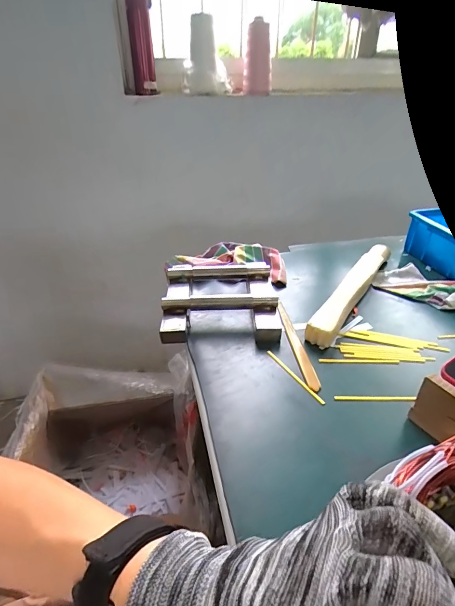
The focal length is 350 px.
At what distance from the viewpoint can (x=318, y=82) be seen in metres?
1.212

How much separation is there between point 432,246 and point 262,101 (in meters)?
0.705

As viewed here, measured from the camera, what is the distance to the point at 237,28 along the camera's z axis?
1.165m

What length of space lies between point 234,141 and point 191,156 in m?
0.162

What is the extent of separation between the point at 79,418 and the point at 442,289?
2.724 ft

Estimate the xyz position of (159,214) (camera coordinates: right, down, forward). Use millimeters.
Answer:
(-282, -368, 1466)

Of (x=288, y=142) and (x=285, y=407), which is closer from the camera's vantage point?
(x=285, y=407)

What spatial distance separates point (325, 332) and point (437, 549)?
0.372 meters

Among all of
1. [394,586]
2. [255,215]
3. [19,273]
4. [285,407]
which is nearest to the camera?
[394,586]

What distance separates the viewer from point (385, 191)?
163.6cm

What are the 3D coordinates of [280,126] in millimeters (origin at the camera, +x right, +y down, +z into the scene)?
(179, -596, 1200)

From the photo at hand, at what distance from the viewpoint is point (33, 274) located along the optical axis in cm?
125.7

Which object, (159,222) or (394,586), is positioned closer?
(394,586)

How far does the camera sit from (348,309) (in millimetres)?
563

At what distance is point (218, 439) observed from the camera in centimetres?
38.8

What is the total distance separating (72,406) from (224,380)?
1.776 feet

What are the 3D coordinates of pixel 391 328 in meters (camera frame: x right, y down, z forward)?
(0.255, 0.039, 0.551)

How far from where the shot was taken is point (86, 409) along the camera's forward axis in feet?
2.777

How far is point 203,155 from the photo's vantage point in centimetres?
125.7

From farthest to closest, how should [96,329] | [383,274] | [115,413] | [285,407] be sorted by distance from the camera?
[96,329]
[115,413]
[383,274]
[285,407]

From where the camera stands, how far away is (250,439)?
1.272 ft

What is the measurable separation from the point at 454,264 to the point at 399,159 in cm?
105.9

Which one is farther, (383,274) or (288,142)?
(288,142)
